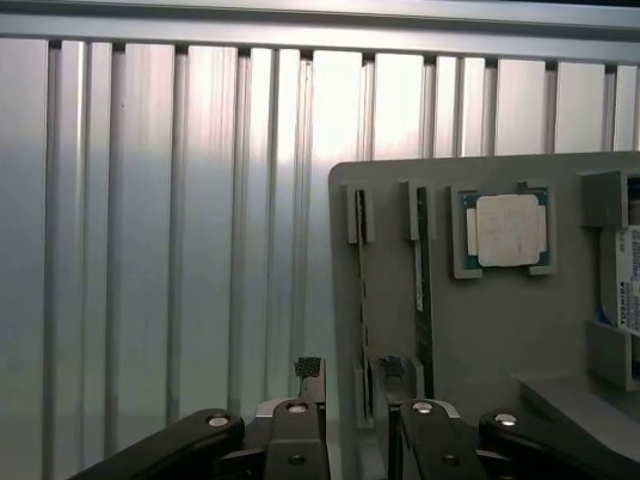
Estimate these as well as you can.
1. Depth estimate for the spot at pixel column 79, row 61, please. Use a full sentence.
From where the picture was taken, the spot at pixel column 79, row 61 is about 0.297 m away.
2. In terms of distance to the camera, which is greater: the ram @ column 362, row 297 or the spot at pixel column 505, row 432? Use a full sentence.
Of the ram @ column 362, row 297 and the spot at pixel column 505, row 432, the camera is farther from the ram @ column 362, row 297.
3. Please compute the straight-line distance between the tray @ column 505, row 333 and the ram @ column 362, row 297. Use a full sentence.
The tray @ column 505, row 333 and the ram @ column 362, row 297 sit about 0.096 m from each other.
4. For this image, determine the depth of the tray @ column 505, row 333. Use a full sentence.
The tray @ column 505, row 333 sits 0.299 m from the camera.
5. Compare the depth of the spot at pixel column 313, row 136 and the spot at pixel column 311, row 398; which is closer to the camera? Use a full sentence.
Of the spot at pixel column 311, row 398 and the spot at pixel column 313, row 136, the one nearer the lens is the spot at pixel column 311, row 398.
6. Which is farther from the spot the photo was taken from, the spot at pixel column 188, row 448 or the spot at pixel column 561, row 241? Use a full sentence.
Of the spot at pixel column 188, row 448 and the spot at pixel column 561, row 241, the camera is farther from the spot at pixel column 561, row 241.
